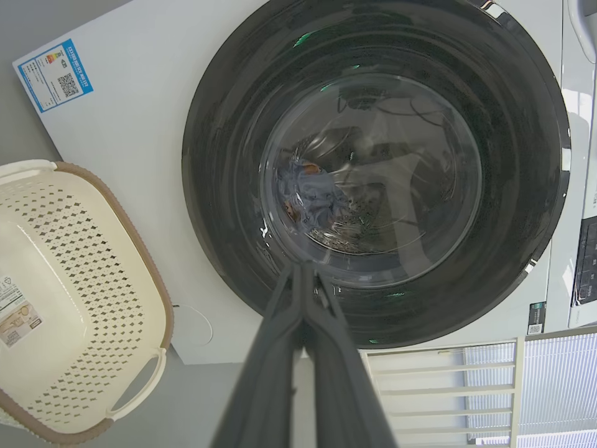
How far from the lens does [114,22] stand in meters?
0.351

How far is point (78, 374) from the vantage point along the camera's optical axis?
406mm

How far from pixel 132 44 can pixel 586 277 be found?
0.655 meters

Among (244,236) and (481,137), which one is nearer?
(481,137)

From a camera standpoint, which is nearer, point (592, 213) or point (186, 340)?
point (592, 213)

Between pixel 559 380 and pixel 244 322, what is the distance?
1.664 meters

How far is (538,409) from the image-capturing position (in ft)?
4.686

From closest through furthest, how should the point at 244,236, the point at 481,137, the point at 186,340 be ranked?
the point at 481,137 < the point at 244,236 < the point at 186,340

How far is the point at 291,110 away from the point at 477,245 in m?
0.284

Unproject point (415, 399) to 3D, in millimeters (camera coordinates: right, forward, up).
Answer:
(507, 1316, -767)

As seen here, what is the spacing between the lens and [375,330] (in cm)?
42.7

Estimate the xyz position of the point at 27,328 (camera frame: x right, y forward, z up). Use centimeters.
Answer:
(-34.4, 38.9, -13.2)

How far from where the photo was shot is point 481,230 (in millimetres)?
363

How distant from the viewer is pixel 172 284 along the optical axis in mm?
520

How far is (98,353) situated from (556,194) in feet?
1.975

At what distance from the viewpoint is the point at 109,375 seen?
0.398 metres

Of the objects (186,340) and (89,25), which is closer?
(89,25)

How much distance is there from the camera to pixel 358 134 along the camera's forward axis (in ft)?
1.244

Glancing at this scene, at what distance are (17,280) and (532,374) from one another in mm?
1838

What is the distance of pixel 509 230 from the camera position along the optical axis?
34.5 cm

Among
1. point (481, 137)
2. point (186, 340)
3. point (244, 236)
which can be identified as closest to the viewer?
point (481, 137)

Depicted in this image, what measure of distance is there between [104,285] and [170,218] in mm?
131

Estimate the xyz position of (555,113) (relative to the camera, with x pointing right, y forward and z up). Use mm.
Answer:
(246, 272, 106)
